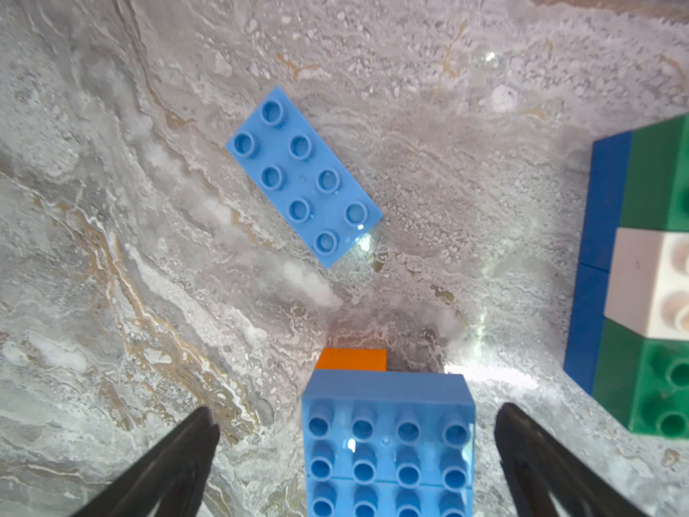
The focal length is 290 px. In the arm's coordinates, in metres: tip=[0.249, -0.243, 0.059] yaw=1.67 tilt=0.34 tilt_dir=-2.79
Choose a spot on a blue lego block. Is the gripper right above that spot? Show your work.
Blue lego block: pixel (386, 446)
Where the gripper would land: (359, 398)
Error right in the picture ≈ 0.011 m
Error up in the picture ≈ -0.015 m
Picture right, in the arm's axes = (cos(yaw), sin(yaw)) = (cos(1.67), sin(1.67)) = (-0.099, 0.995)
Picture up, in the arm's axes = (-sin(yaw), cos(yaw)) = (-0.995, -0.099)
Move = error right × picture right + error up × picture up = 0.011 × (-0.099, 0.995) + (-0.015) × (-0.995, -0.099) = (0.014, 0.012) m
New position = tip + move = (0.249, -0.243) + (0.014, 0.012) = (0.263, -0.231) m
Distance to move = √(0.014² + 0.012²) = 0.018 m
Lined up (within 0.02 m)? 0.018 < 0.02, so yes
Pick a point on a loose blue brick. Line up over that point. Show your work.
Loose blue brick: pixel (304, 177)
Where the gripper would land: (359, 398)
Error right in the picture ≈ -0.023 m
Error up in the picture ≈ 0.076 m
Picture right, in the arm's axes = (cos(yaw), sin(yaw)) = (cos(1.67), sin(1.67)) = (-0.099, 0.995)
Picture up, in the arm's axes = (-sin(yaw), cos(yaw)) = (-0.995, -0.099)
Move = error right × picture right + error up × picture up = -0.023 × (-0.099, 0.995) + 0.076 × (-0.995, -0.099) = (-0.073, -0.030) m
New position = tip + move = (0.249, -0.243) + (-0.073, -0.030) = (0.176, -0.273) m
Distance to move = √((-0.073)² + (-0.030)²) = 0.079 m
Lined up before the move (within 0.02 m)? 0.079 ≥ 0.02, so no
